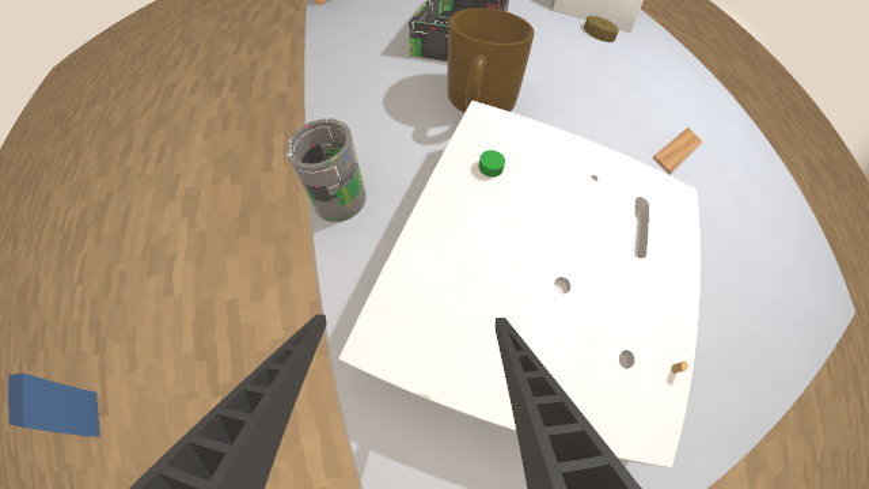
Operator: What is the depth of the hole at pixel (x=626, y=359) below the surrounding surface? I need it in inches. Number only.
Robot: 0.3
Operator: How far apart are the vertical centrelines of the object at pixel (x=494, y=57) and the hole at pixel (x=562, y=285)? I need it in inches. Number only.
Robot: 8.9
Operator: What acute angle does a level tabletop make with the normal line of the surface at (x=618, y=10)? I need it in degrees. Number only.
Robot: 0
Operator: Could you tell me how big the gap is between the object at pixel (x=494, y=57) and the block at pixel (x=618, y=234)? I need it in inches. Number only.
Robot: 0.3
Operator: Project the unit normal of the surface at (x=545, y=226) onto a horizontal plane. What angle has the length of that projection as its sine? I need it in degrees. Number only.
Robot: 0
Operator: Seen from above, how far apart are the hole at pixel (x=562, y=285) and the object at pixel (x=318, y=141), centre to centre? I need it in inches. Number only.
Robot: 6.9
